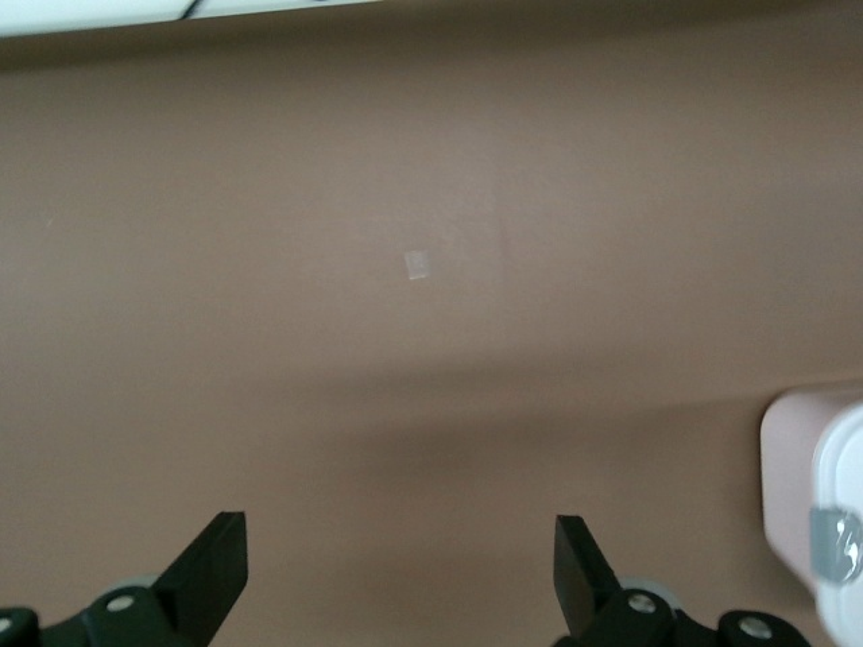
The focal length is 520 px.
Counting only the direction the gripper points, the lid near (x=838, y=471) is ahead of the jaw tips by 10.2 in.
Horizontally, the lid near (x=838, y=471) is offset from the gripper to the right.
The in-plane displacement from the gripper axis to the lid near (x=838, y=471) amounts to 13.5 in right and 3.1 in down.
